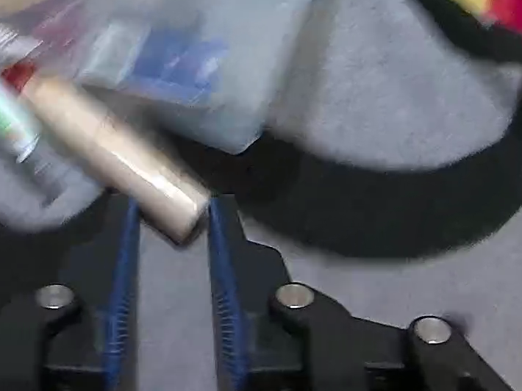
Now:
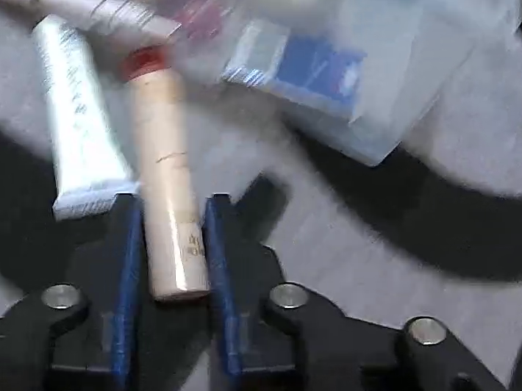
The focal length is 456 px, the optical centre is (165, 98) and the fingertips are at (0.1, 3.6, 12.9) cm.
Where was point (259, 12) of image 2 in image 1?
[117, 15]
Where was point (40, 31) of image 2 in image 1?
out of view
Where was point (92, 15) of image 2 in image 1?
out of view
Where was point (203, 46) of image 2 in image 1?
[60, 57]
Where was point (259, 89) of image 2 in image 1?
[115, 90]
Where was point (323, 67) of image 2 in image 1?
[179, 60]
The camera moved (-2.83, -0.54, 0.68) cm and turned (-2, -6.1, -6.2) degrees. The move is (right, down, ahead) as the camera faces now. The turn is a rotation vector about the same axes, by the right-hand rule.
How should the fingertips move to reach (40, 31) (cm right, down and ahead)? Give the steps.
Same point in image 1: out of view, so can't triangulate
Depth ~ 15.6 cm
Right of the camera ~ -4.4 cm
Down from the camera ~ -2.4 cm
From the fingertips = (right, down, depth) - fingertips = (-4.4, -2.4, 15.6) - (0.1, 3.6, 12.9) = (-4.5, -6.0, 2.7) cm
Would the fingertips close on that exact spot? no
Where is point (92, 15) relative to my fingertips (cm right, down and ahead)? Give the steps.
Same point in image 1: out of view, so can't triangulate
Depth ~ 14.4 cm
Right of the camera = (x - centre x) * depth / focal length = (92 - 165) * 14.4 / 456 = -2.3 cm
Down from the camera = (y - centre y) * depth / focal length = (15 - 98) * 14.4 / 456 = -2.6 cm
From the fingertips = (right, down, depth) - fingertips = (-2.3, -2.6, 14.4) - (0.1, 3.6, 12.9) = (-2.4, -6.2, 1.5) cm
Would the fingertips close on that exact spot? no
